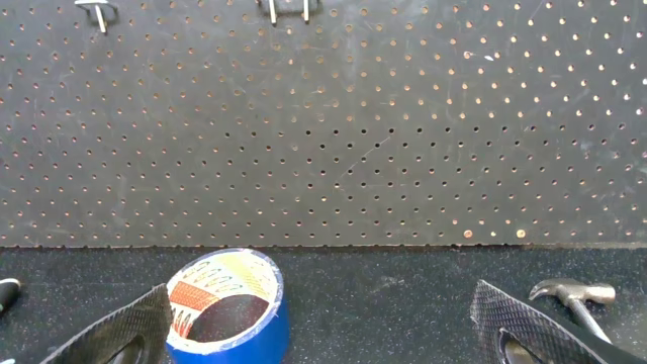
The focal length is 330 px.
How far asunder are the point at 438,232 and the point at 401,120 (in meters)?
0.115

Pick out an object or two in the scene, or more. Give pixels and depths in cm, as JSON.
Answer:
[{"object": "tape roll", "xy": [227, 303], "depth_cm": 27.9}]

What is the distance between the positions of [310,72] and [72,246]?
314mm

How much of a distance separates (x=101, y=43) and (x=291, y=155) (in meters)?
0.197

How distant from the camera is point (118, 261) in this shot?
0.335m

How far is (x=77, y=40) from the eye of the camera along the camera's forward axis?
0.296m

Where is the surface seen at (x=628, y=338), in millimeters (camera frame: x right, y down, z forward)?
(222, 111, 239)

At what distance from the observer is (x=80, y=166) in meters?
0.328

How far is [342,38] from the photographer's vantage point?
10.85 inches

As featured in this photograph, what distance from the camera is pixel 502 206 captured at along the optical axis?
31.1 cm

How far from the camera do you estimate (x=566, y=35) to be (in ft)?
0.857

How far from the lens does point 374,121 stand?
0.295 m

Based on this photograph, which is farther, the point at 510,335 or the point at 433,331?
the point at 433,331

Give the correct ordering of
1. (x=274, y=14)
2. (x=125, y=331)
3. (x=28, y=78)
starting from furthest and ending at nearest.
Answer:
1. (x=28, y=78)
2. (x=274, y=14)
3. (x=125, y=331)

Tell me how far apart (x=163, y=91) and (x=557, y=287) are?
1.245 ft

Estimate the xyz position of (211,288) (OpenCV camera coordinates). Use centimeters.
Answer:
(-8.9, 8.4, 26.9)

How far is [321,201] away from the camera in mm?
322

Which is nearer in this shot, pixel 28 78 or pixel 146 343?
pixel 146 343
